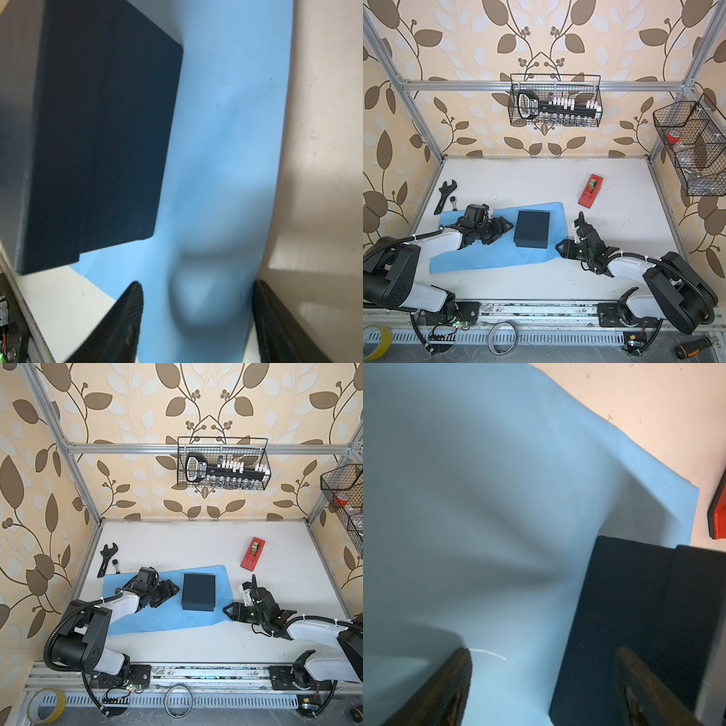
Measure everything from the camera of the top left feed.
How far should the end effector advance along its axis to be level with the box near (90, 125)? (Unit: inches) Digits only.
1.2
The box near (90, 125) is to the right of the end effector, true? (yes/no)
No
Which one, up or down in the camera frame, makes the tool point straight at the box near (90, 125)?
up
